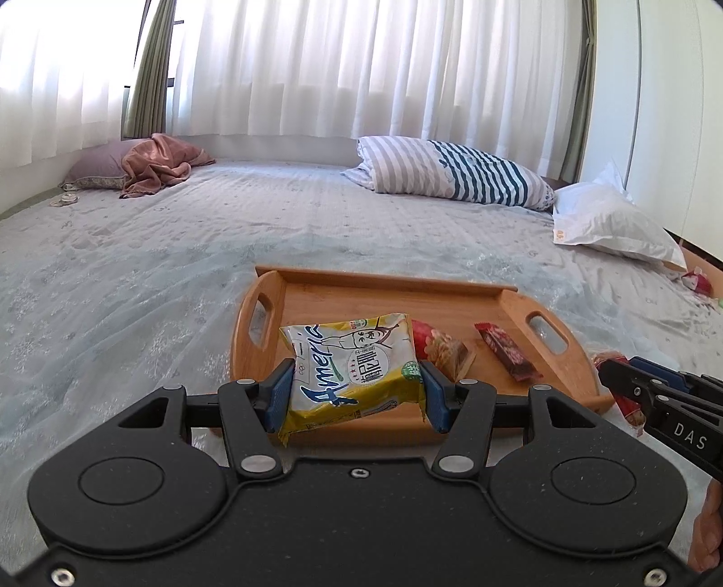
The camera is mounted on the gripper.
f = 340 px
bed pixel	[136, 280]
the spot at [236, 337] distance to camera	26.8 centimetres
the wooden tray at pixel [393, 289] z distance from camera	45.5 centimetres
